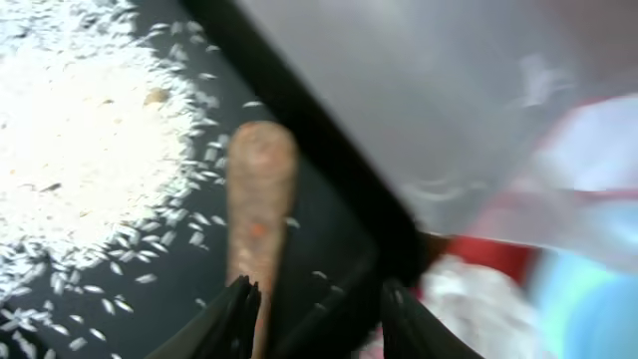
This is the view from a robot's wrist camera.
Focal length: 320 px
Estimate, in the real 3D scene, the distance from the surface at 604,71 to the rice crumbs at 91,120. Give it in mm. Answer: around 338 millimeters
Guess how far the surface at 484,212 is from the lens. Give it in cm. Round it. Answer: around 20 centimeters
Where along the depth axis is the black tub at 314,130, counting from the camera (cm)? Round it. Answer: around 18 centimeters
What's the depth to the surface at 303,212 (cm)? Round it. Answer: around 18 centimeters
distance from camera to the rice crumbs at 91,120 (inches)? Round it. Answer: around 6 inches
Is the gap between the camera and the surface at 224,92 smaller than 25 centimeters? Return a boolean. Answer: true
